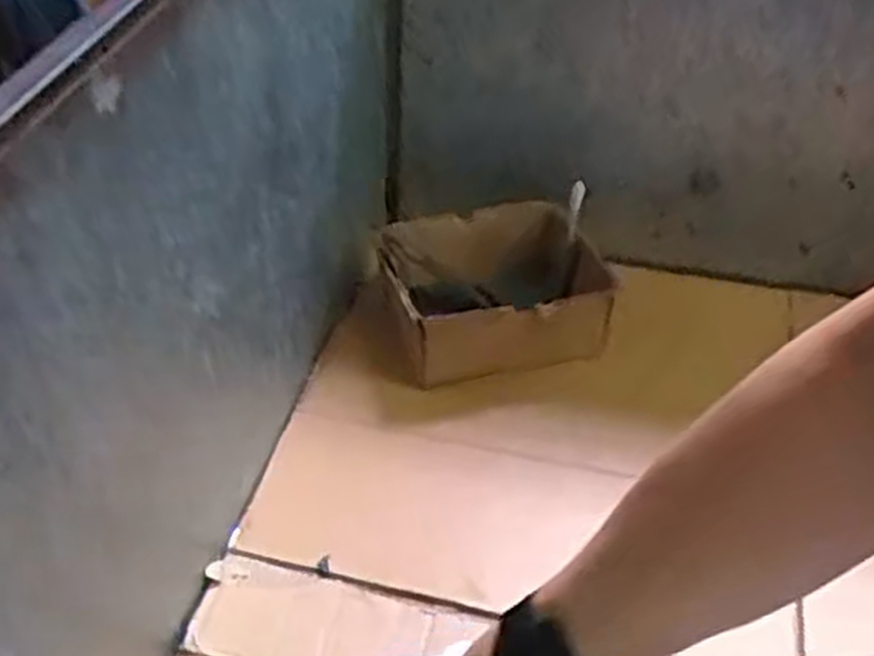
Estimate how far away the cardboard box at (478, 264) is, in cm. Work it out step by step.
Opposite edges: (390, 310), (611, 269)
Real size: about 23.2 cm
Size in pixels = sqrt((611 - 390)^2 + (310 - 269)^2) = 225 px
Focal length: about 930 px
Distance = focal length * real size / size in pixels = 930 * 23.2 / 225 = 95.9 cm
